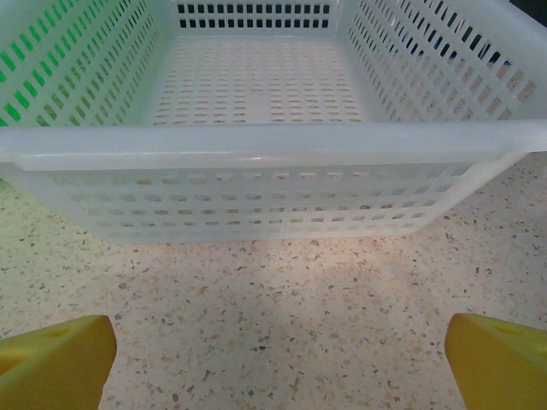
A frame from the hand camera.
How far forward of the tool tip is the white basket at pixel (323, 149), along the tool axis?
27 mm.
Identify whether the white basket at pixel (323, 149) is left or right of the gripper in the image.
Right.
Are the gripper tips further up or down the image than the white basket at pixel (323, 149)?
Down.
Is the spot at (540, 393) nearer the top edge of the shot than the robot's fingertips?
No.
